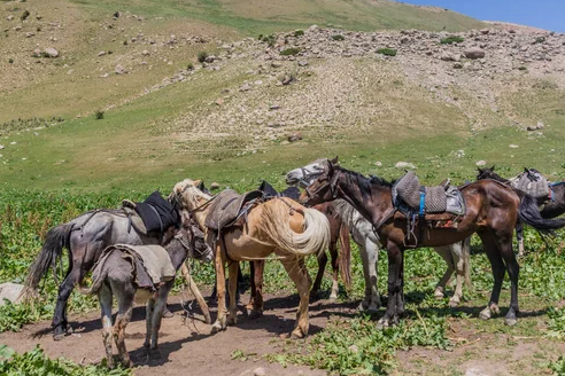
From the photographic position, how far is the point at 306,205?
29.2 ft

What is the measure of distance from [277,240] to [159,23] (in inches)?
2572

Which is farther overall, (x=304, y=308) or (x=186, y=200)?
(x=186, y=200)

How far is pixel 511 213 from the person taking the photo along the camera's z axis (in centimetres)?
858

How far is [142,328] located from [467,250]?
6453 mm

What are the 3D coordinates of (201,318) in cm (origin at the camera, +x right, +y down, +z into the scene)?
(-160, 259, 990)

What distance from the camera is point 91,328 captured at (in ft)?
31.2

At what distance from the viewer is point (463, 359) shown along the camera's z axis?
271 inches

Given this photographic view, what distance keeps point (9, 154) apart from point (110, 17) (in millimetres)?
39589

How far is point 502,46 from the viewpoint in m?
54.8

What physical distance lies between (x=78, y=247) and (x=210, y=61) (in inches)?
1840

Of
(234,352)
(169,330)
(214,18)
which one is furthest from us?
(214,18)

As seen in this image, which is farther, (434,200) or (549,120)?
(549,120)

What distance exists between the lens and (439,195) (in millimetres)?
8464

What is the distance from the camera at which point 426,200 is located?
27.6 feet

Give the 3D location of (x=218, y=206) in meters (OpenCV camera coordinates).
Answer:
(-1.15, 0.35, 9.10)

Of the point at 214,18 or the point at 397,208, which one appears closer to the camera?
the point at 397,208

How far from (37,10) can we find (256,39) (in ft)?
104

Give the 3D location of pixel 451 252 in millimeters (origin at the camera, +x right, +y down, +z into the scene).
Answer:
(3400, 1303, 9942)

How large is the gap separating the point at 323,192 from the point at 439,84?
4056 centimetres

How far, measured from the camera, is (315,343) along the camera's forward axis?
25.2ft

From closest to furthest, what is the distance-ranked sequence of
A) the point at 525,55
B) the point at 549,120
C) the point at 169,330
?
1. the point at 169,330
2. the point at 549,120
3. the point at 525,55

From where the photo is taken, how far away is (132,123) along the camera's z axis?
4073 cm
